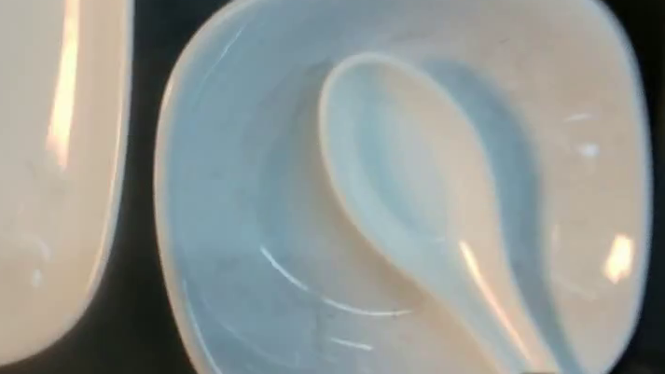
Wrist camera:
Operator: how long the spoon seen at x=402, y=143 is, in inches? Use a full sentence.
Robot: At its longest, the spoon seen at x=402, y=143 measures roughly 3.5 in.
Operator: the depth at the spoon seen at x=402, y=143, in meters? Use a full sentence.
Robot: The spoon seen at x=402, y=143 has a depth from the camera of 0.245 m.
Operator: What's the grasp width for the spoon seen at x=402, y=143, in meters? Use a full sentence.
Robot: Measured across, the spoon seen at x=402, y=143 comes to 0.039 m.
